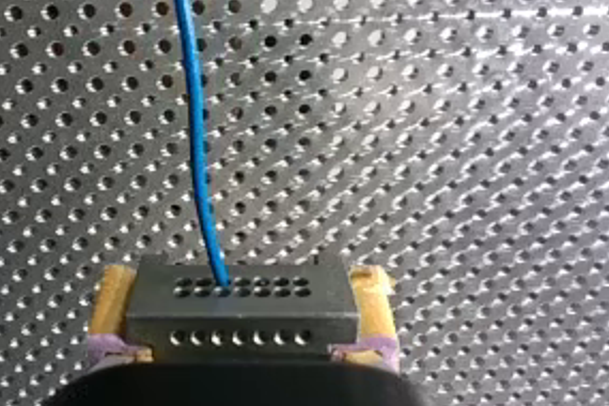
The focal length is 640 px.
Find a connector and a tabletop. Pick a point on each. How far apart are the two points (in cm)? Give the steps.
Connector: pixel (240, 298), depth ≈ 11.7 cm
Tabletop: pixel (505, 137), depth ≈ 38.6 cm
Difference across the image ≈ 16.9 cm
Depth difference = 38.6 − 11.7 = 26.9 cm
Total distance = √(difference across the image² + depth difference²) = √(16.9² + 26.9²) = 31.8 cm
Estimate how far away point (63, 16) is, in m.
0.35
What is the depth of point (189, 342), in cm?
11.5
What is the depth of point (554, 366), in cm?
44.3
